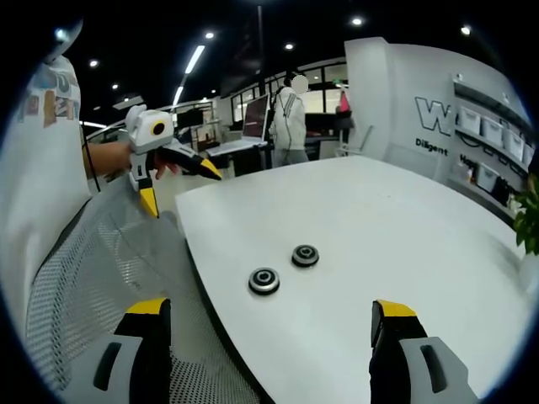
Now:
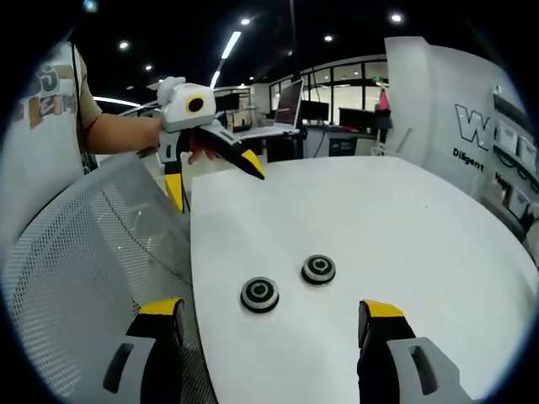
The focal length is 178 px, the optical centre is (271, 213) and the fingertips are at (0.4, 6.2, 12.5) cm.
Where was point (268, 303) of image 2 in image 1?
[272, 286]
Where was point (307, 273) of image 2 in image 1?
[297, 259]
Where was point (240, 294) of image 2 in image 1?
[248, 281]
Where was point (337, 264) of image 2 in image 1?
[319, 250]
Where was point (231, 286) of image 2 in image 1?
[238, 276]
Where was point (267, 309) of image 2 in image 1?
[272, 291]
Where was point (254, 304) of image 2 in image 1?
[261, 287]
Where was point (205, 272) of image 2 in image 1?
[211, 270]
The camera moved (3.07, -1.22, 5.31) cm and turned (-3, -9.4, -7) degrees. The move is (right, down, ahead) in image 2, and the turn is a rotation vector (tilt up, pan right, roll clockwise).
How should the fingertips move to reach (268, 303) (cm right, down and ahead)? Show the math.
Same point in image 1: (272, 286)
Lens distortion: too large to triangulate
Depth by eye ~ 17.3 cm
Right of the camera ~ -0.3 cm
Down from the camera ~ 9.6 cm
From the fingertips = (right, down, depth) - fingertips = (-0.3, 9.6, 17.3) - (0.4, 6.2, 12.5) = (-0.7, 3.4, 4.8) cm
Between the fingers? no
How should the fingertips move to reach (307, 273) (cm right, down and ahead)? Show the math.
Same point in image 1: (297, 259)
Lens distortion: too large to triangulate
Depth by eye ~ 20.7 cm
Right of the camera ~ 4.4 cm
Down from the camera ~ 7.4 cm
From the fingertips = (right, down, depth) - fingertips = (4.4, 7.4, 20.7) - (0.4, 6.2, 12.5) = (4.0, 1.2, 8.2) cm
Between the fingers? no
